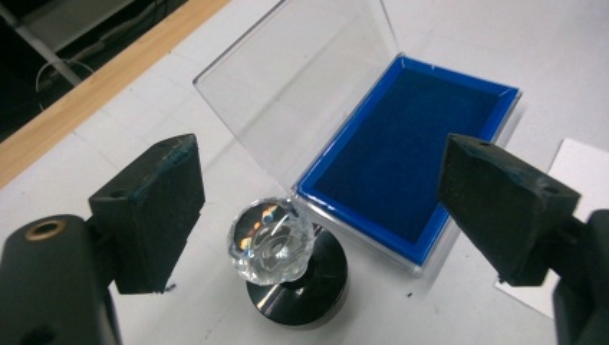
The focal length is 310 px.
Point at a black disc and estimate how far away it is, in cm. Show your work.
Position in the image: (300, 302)
Edge pixels: (267, 316), (346, 256)
Size in the image = sqrt((346 - 267)^2 + (316 - 256)^2) = 99 px
Physical size ≈ 4.7 cm
Distance from the camera = focal length * physical size / size in the image = 310 * 4.7 / 99 = 14.7 cm
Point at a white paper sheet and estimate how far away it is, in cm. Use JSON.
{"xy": [580, 166], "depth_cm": 17.9}
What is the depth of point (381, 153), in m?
0.192
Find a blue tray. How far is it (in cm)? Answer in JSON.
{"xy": [368, 181], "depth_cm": 18.4}
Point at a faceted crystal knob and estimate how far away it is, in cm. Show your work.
Position in the image: (272, 235)
Edge pixels: (229, 242), (313, 242)
Size in the image = 313 - 229 = 84 px
Physical size ≈ 3.2 cm
Distance from the camera = focal length * physical size / size in the image = 310 * 3.2 / 84 = 11.8 cm
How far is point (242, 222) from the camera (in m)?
0.121
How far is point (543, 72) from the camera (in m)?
0.219
